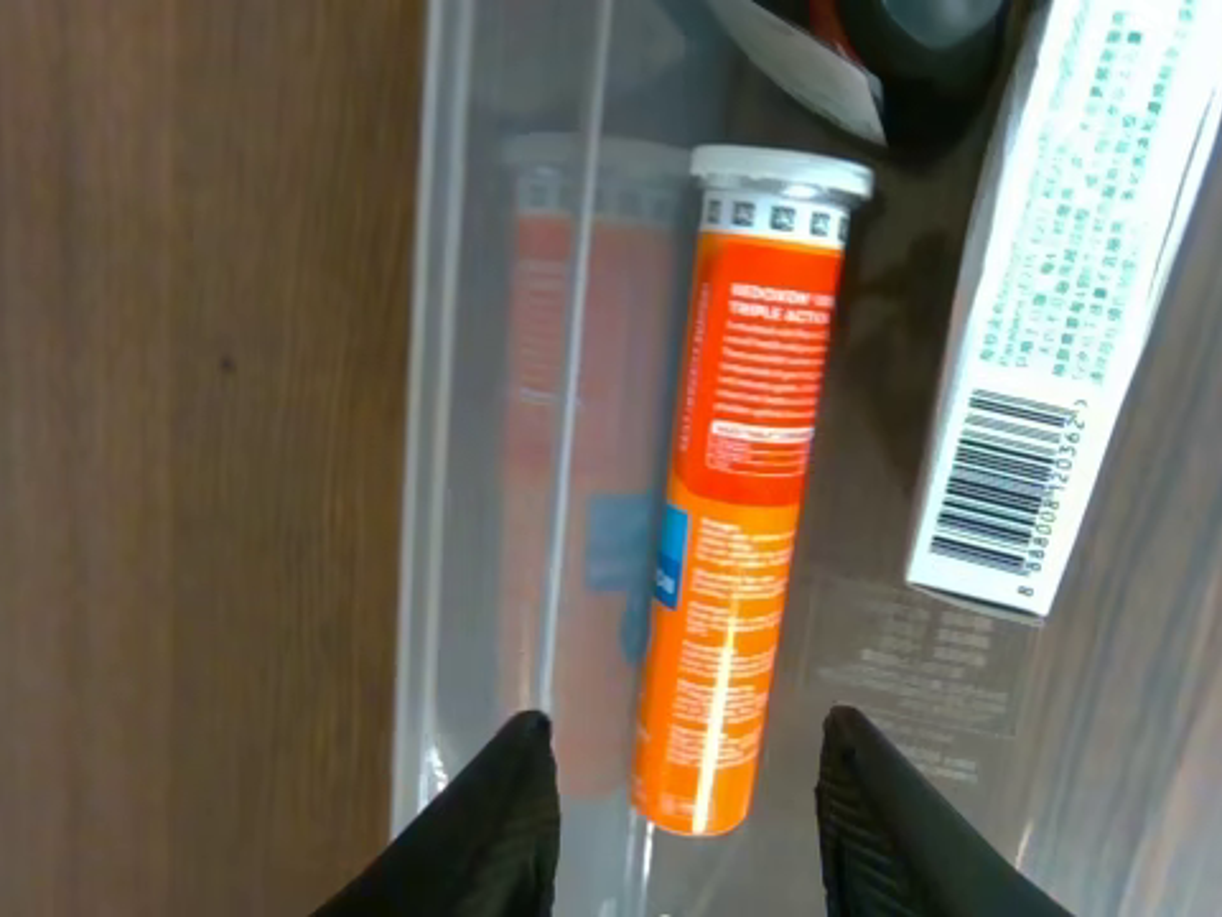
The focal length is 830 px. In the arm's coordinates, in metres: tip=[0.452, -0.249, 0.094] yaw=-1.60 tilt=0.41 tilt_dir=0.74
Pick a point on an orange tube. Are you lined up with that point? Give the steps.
Orange tube: pixel (742, 485)
Where the gripper would land: (818, 544)
Offset right in the image ~ -0.010 m
Offset up in the image ~ 0.019 m
Image right, in the arm's axes = (cos(yaw), sin(yaw)) = (cos(-1.60), sin(-1.60)) = (-0.029, -1.000)
Image up, in the arm's axes = (-sin(yaw), cos(yaw)) = (1.000, -0.029)
Move = offset right * image right + offset up * image up = -0.010 * (-0.029, -1.000) + 0.019 * (1.000, -0.029) = (0.019, 0.009) m
New position = tip + move = (0.452, -0.249) + (0.019, 0.009) = (0.471, -0.240) m
Distance to move = sqrt(0.019**2 + 0.009**2) = 0.021 m
Lined up (within 0.02 m)? 0.021 >= 0.02, so no
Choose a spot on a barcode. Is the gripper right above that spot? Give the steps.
Barcode: pixel (1004, 482)
Where the gripper would land: (818, 544)
Offset right in the image ~ 0.035 m
Offset up in the image ~ 0.026 m
Image right, in the arm's axes = (cos(yaw), sin(yaw)) = (cos(-1.60), sin(-1.60)) = (-0.029, -1.000)
Image up, in the arm's axes = (-sin(yaw), cos(yaw)) = (1.000, -0.029)
Move = offset right * image right + offset up * image up = 0.035 * (-0.029, -1.000) + 0.026 * (1.000, -0.029) = (0.025, -0.036) m
New position = tip + move = (0.452, -0.249) + (0.025, -0.036) = (0.477, -0.285) m
Distance to move = sqrt(0.025**2 + (-0.036)**2) = 0.044 m
Lined up (within 0.02 m)? 0.044 >= 0.02, so no
